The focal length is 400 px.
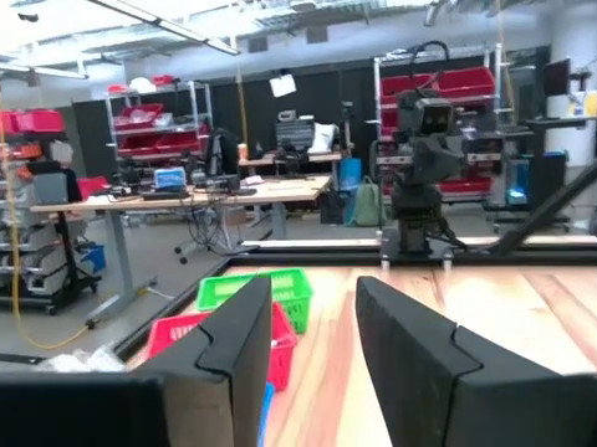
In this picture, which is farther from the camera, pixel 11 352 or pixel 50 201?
pixel 50 201

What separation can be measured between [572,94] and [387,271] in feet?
13.193

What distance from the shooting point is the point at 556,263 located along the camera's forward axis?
2.294 feet

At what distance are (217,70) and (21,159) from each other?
292.8 centimetres

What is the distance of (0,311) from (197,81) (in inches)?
130.51

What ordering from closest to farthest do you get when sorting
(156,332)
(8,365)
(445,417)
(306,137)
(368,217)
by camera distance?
(445,417) → (156,332) → (8,365) → (368,217) → (306,137)

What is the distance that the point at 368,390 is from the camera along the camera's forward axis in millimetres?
410

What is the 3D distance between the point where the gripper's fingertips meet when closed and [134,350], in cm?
47.6

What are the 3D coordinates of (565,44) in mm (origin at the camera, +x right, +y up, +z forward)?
(2672, 1804, 4153)

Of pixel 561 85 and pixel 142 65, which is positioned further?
pixel 142 65

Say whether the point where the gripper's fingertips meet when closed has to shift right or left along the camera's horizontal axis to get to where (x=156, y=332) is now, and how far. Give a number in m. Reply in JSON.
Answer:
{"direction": "left", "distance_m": 0.166}

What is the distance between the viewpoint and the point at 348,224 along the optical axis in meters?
3.738

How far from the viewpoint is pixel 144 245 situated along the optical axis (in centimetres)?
431.6

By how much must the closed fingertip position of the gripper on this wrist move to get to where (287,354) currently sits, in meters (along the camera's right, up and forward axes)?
(-0.016, -0.112, 0.294)

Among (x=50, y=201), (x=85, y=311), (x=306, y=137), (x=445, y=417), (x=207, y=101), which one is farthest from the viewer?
(x=207, y=101)

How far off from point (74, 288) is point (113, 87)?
3.124 metres

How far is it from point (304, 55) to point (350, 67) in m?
0.623

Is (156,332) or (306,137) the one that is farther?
(306,137)

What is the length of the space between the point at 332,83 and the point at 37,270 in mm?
3462

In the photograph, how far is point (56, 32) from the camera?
4.280 m

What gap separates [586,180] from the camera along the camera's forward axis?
0.655 meters

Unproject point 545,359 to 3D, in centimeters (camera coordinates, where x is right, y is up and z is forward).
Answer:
(26.5, -14.7, 44.2)

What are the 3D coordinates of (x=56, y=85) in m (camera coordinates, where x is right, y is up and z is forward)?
(-3.060, 1.754, 4.925)

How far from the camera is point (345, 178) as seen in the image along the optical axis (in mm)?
3927

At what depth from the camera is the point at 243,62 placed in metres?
4.885

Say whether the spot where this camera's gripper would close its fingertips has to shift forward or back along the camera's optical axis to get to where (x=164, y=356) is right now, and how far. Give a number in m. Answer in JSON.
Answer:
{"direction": "back", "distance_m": 0.046}

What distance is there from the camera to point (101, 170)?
522.4 cm
